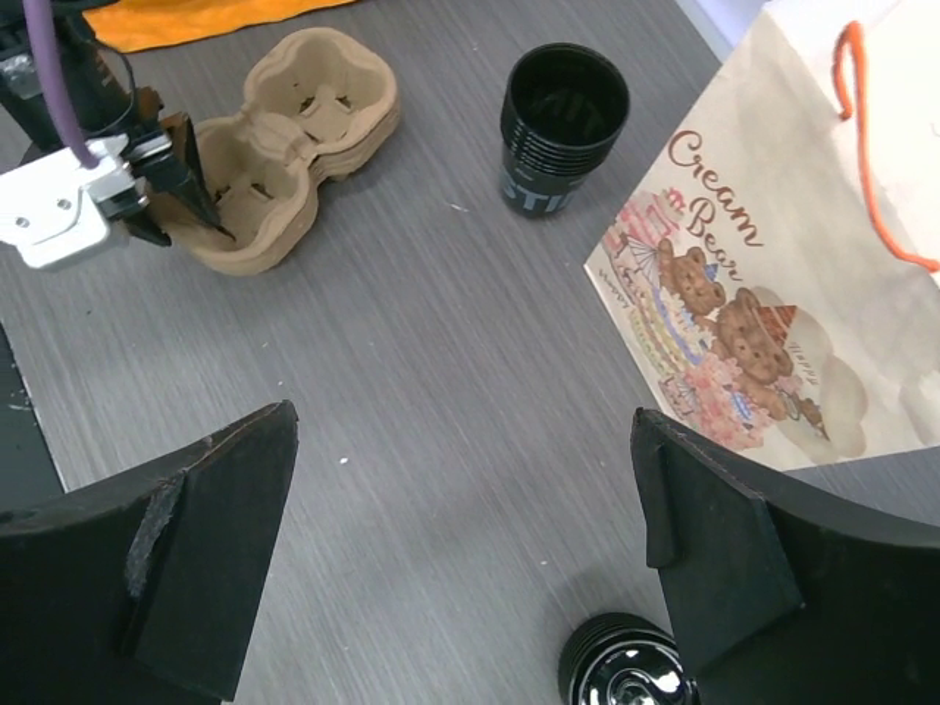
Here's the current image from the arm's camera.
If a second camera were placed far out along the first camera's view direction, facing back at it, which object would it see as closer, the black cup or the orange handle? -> the black cup
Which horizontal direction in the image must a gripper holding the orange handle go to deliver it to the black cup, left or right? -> left
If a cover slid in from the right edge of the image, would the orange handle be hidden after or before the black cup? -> before
